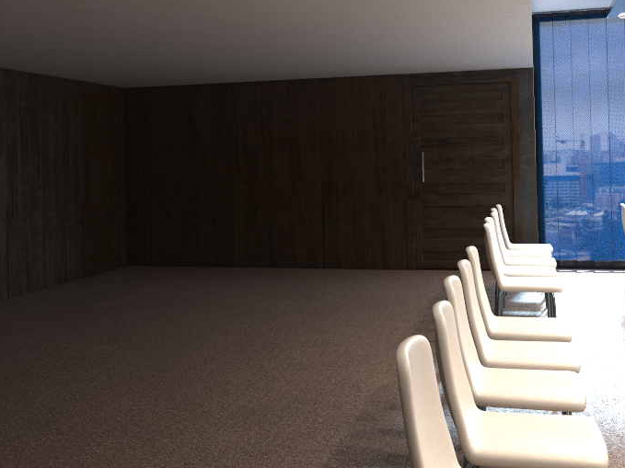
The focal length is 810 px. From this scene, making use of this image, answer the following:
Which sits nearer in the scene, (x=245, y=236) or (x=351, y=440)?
(x=351, y=440)

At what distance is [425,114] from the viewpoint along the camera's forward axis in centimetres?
998

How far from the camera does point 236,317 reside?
291 inches

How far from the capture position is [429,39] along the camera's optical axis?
23.1ft

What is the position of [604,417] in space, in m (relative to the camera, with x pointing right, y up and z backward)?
(1.55, -0.97, -4.45)

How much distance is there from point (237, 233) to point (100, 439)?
6.56m

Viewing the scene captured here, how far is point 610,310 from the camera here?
737 centimetres

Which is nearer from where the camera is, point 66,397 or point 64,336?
point 66,397

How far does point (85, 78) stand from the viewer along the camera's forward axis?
968cm

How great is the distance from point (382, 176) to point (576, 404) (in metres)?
7.13

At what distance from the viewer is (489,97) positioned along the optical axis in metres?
9.78

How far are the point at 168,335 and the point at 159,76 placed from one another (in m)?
4.07

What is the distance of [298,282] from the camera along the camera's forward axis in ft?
30.7

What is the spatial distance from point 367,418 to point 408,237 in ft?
19.0

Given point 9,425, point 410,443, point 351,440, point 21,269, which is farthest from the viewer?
point 21,269

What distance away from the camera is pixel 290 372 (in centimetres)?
548

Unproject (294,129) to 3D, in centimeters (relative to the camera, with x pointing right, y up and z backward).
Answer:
(-24, 137, -1042)

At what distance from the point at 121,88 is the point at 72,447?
297 inches

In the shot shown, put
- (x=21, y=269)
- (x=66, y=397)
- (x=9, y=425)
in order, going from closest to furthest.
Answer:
(x=9, y=425) < (x=66, y=397) < (x=21, y=269)

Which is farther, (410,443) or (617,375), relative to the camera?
(617,375)

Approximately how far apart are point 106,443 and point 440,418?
230 cm

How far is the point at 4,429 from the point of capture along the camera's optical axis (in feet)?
14.6

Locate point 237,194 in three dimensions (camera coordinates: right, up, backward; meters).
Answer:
(-1.00, 0.53, -10.71)
